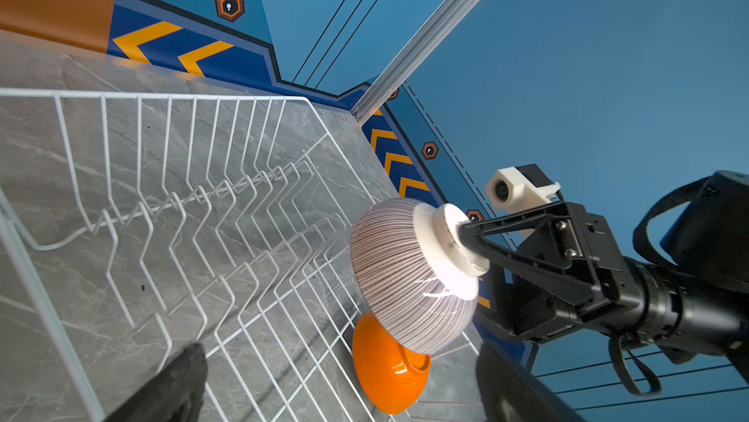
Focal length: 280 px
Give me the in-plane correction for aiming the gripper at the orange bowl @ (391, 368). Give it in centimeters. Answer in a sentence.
That's 6.0cm to the right and 23.3cm down.
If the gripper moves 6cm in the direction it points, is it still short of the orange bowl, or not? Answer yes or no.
Yes.
